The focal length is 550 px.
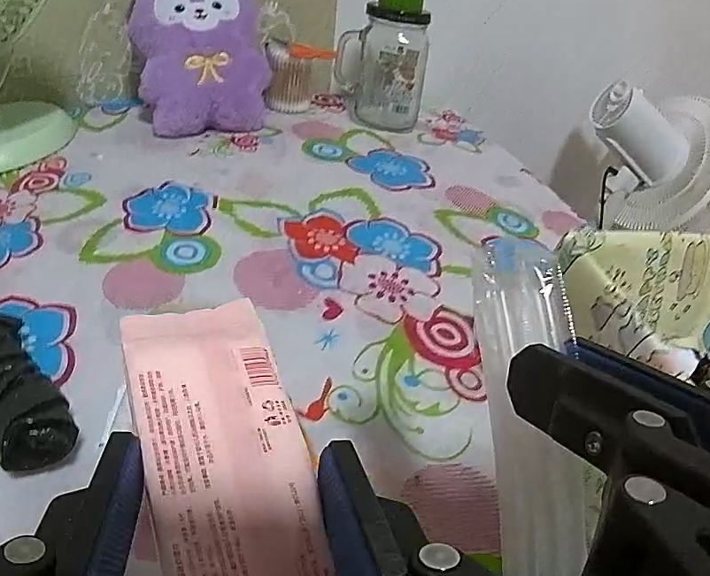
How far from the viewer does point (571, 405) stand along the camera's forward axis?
0.114m

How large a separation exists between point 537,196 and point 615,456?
48.6 centimetres

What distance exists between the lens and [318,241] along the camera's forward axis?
401mm

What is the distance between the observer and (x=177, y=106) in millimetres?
511

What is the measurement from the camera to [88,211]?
0.394m

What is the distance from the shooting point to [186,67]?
501 mm

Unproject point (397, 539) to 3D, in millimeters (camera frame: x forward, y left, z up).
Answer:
(84, -9, -41)

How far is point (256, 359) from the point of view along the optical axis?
0.454ft

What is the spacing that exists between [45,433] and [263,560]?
0.148 meters

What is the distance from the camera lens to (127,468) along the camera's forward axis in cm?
9.9

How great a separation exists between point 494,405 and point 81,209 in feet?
1.204

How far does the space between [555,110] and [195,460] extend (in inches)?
35.80

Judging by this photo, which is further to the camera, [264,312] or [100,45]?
[100,45]

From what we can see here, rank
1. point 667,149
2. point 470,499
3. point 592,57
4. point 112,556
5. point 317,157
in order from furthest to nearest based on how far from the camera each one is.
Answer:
point 592,57, point 667,149, point 317,157, point 470,499, point 112,556

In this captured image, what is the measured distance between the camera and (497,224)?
47.2 centimetres

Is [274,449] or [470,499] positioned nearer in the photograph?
[274,449]

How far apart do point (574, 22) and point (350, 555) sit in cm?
91.2

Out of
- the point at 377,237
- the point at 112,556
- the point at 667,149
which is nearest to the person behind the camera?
the point at 112,556

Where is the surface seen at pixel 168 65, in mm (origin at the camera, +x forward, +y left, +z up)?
(500, 180, 230)

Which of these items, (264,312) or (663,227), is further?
(663,227)

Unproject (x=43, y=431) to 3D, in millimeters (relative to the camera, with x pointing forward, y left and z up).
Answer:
(199, 131, -62)

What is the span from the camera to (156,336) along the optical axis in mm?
138
